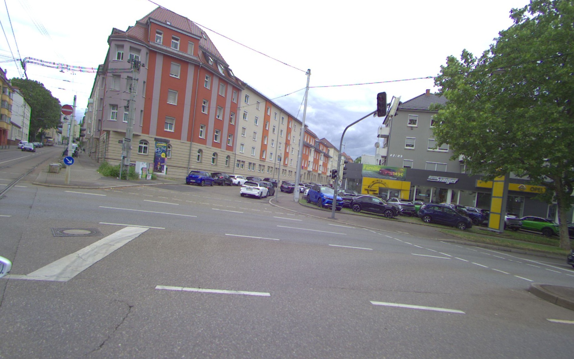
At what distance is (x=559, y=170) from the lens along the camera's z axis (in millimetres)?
16048

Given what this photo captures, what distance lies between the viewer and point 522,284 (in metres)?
7.41

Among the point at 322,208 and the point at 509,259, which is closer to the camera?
the point at 509,259

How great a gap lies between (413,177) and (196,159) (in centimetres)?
2774

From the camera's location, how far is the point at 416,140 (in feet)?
125

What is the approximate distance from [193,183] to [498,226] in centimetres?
2793

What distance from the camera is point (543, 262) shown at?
14262mm

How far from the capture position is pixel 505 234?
24.5 m

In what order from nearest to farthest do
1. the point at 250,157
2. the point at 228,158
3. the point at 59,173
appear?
the point at 59,173 → the point at 228,158 → the point at 250,157

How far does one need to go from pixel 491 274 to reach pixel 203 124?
38.4 meters

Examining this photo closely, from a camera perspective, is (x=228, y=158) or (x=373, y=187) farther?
(x=228, y=158)

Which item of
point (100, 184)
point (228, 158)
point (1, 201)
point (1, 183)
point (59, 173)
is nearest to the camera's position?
point (1, 201)

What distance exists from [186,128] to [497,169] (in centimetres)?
3368

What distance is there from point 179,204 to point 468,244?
15.9 meters

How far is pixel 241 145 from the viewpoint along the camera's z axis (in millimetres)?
50128

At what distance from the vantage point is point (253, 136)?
175ft

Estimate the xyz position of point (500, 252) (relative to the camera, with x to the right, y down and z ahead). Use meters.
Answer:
(11.62, 3.43, 16.20)

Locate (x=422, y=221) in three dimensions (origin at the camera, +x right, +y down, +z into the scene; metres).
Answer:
(11.34, 2.79, 24.94)

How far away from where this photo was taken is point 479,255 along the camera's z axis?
12.9m

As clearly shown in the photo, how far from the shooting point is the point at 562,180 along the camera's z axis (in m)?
19.5

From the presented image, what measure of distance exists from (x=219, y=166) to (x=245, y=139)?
27.6 feet

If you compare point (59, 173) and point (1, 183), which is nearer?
point (1, 183)

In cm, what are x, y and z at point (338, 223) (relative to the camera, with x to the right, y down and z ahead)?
(294, 199, 1718)
